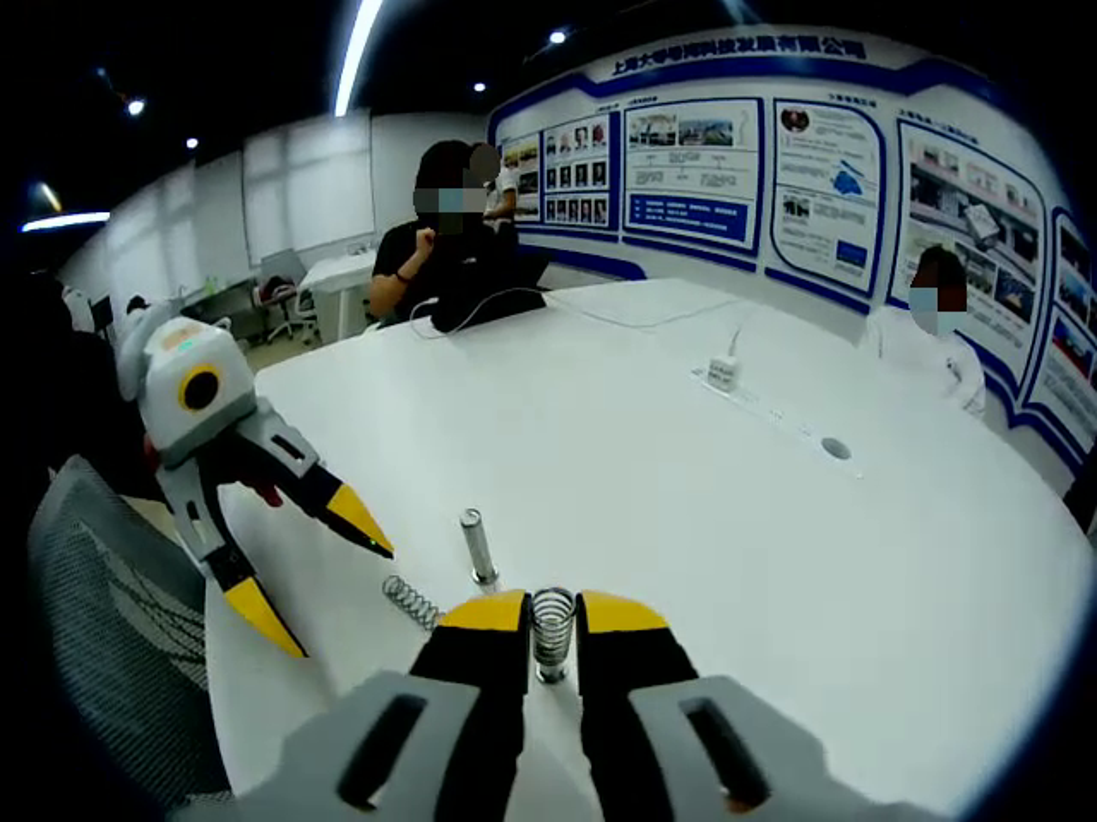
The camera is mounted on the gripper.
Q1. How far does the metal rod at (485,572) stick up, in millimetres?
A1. 57

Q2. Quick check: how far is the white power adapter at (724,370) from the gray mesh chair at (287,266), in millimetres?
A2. 4314

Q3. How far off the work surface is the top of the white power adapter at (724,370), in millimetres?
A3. 40

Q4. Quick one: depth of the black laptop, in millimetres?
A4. 612

